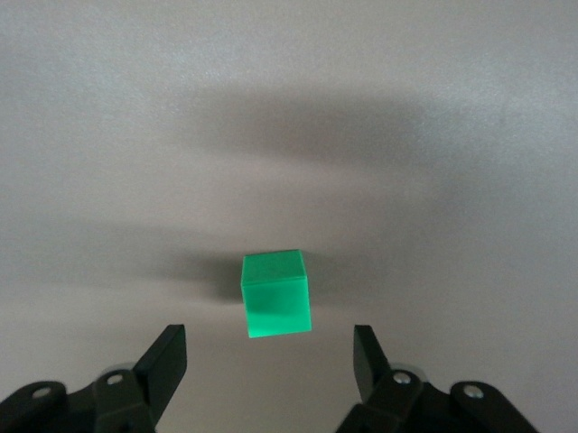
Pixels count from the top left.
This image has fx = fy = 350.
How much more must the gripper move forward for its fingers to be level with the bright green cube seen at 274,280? Something like 1.5 cm.
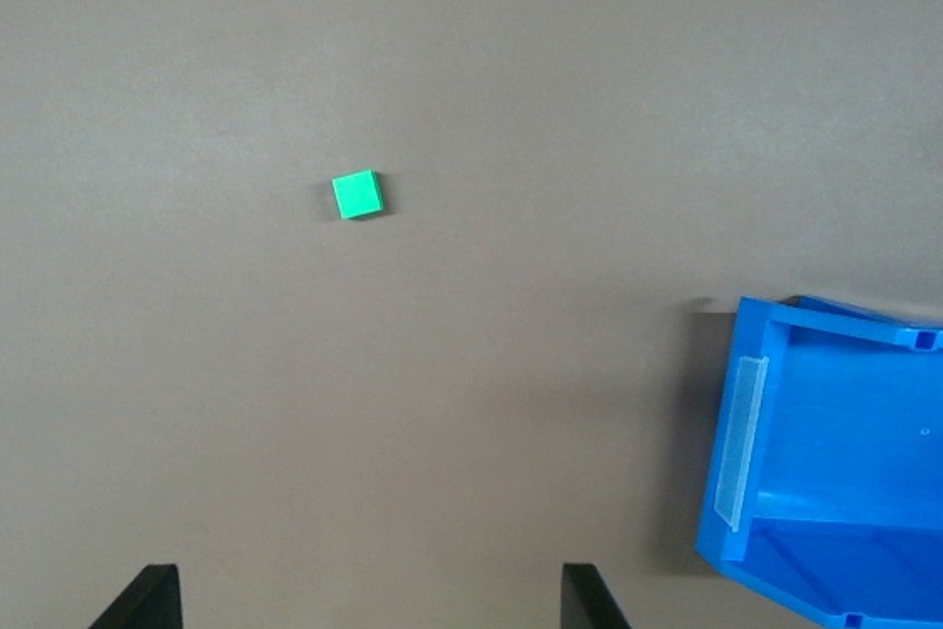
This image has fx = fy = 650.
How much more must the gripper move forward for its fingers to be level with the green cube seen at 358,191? Something like 40.0 cm.
